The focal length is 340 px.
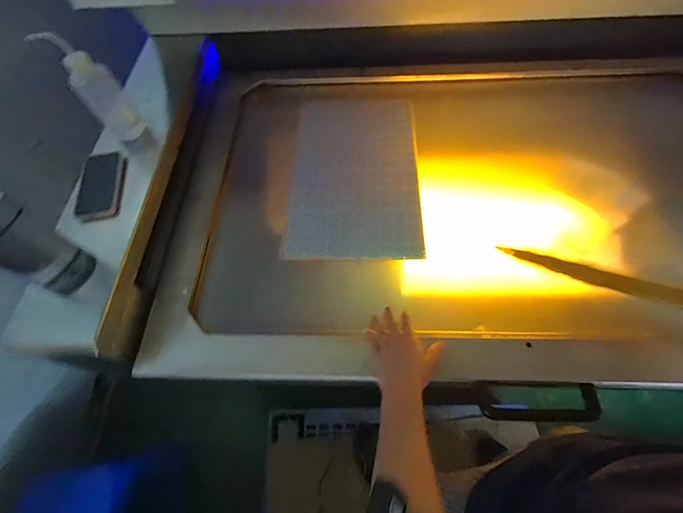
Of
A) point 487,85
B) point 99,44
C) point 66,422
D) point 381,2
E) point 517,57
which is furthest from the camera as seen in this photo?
point 66,422

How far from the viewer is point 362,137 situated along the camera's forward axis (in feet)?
2.811

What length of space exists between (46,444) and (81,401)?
147 millimetres

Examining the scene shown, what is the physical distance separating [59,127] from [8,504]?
1.201 metres

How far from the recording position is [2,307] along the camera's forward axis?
119.2 cm

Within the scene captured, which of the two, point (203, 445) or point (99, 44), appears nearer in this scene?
point (99, 44)

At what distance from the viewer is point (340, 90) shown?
983 mm

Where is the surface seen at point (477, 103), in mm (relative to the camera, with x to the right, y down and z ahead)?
(406, -459, 1008)

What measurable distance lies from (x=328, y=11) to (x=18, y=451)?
5.437 feet

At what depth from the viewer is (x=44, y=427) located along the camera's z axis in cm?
115.7

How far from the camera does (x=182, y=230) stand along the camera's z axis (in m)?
0.775

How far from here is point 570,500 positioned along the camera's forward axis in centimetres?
31.1

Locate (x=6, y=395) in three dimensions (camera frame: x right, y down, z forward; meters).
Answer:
(-1.123, 0.466, 1.129)

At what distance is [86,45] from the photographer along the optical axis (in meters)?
0.730

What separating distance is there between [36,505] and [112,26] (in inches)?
55.39

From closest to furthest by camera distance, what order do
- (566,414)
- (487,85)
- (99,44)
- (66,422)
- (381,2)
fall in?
(566,414) < (99,44) < (381,2) < (487,85) < (66,422)

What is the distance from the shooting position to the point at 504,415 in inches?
22.12

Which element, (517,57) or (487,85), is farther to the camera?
(517,57)

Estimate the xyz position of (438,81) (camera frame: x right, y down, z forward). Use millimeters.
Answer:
(277, -497, 960)

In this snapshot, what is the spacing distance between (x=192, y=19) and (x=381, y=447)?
1139mm

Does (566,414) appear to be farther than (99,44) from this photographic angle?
No

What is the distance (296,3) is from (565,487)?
3.483ft

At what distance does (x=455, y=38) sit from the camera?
98.4 cm
